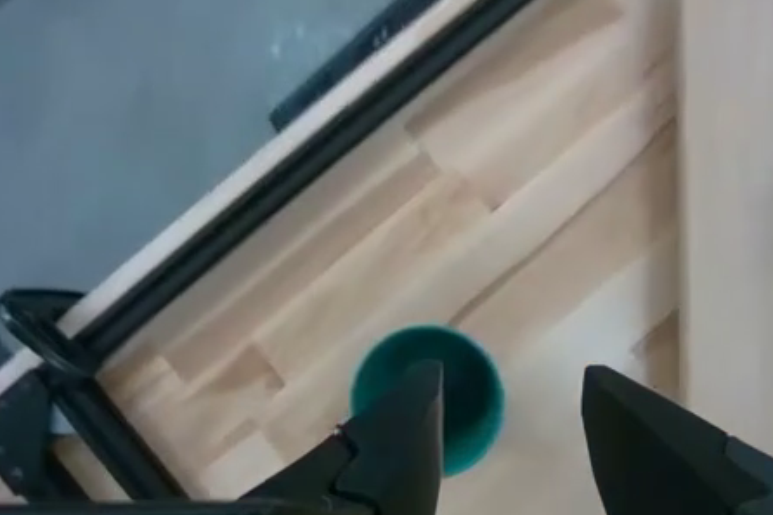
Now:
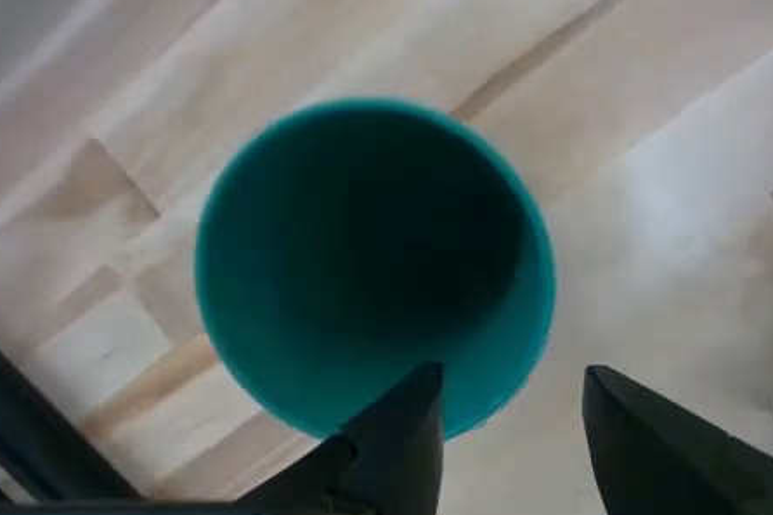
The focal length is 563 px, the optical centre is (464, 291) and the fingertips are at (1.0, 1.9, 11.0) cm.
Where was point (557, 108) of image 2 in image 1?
[508, 313]
